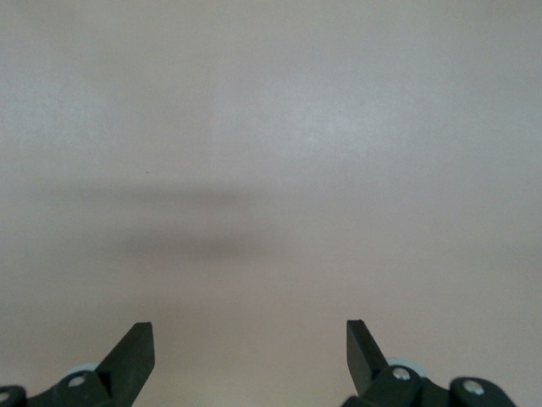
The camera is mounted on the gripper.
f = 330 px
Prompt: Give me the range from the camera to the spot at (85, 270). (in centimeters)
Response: I'd estimate 59.6 cm.

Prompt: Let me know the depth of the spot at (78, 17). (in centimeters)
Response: About 52.7 cm.

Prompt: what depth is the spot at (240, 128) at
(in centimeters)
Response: Somewhere near 55.5 cm.

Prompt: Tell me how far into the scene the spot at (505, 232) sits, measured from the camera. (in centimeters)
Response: Roughly 58.2 cm.

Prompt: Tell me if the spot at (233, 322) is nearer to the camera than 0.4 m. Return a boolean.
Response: false

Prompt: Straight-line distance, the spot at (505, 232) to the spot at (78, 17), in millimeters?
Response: I get 816 mm.

